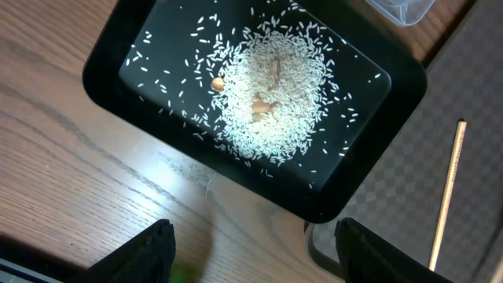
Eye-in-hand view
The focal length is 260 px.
Question: What's the approach distance from the fingertips to the black tray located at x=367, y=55 (centimetres)?
Answer: 20.9

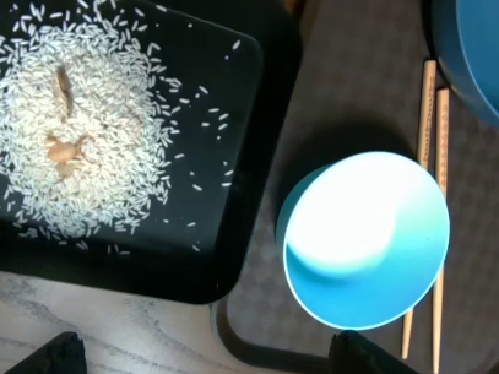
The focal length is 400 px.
Question: What's the approach distance from the fingertips to the bowl located at x=364, y=218 (centimetres)?
Answer: 19.9

